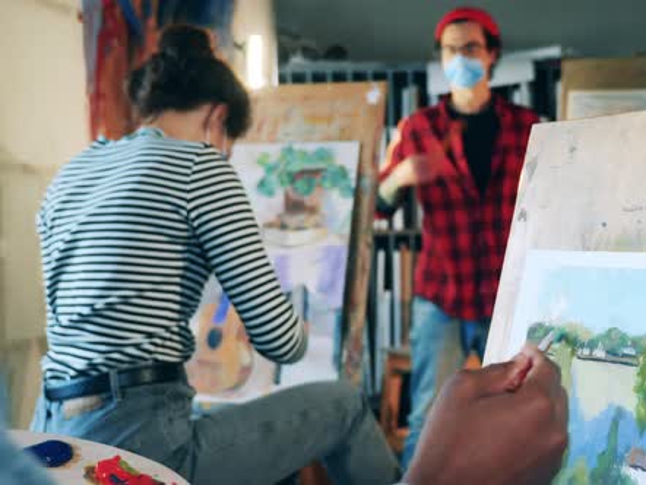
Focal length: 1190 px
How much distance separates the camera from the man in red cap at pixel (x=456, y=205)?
The man in red cap at pixel (x=456, y=205) sits about 366 centimetres away.
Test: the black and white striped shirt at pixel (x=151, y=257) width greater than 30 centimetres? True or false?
True.
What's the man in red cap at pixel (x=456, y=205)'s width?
Looks like 41 centimetres.
